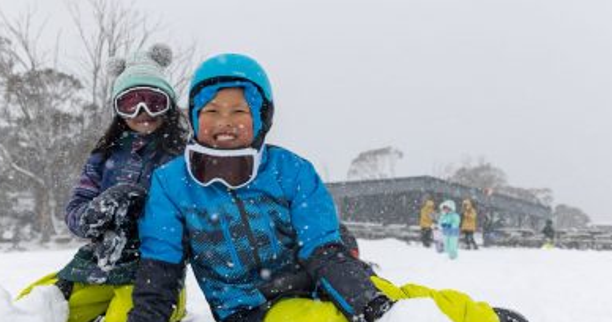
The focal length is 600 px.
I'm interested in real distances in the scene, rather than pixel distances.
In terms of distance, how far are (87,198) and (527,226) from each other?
3825 centimetres

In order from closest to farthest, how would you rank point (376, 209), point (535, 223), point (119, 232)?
1. point (119, 232)
2. point (376, 209)
3. point (535, 223)

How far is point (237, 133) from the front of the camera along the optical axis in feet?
8.06

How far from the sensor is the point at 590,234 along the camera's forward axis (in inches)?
967

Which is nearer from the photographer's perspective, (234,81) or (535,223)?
(234,81)

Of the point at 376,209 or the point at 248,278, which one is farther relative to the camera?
the point at 376,209

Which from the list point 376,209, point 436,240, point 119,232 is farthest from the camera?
point 376,209

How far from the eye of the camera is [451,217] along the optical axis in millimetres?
12699

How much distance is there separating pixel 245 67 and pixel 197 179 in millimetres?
512

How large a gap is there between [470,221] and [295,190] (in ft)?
50.6

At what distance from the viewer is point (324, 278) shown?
228cm

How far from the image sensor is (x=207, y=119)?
2471 mm

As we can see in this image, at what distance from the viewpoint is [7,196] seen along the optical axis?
2373 cm

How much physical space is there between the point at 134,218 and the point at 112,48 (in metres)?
14.9

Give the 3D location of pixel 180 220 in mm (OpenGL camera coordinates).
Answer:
(-529, -249, -2496)

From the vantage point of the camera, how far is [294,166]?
2.58 metres

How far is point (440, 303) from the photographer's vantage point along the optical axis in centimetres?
225

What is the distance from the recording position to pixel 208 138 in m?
2.48

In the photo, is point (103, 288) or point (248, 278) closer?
point (248, 278)

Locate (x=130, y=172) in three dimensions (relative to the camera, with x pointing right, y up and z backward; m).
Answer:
(-0.91, -0.06, -3.03)

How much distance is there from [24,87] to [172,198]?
19.9m

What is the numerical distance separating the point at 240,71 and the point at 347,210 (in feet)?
87.8

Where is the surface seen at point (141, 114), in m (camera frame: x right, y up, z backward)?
(-0.87, 0.24, -3.08)
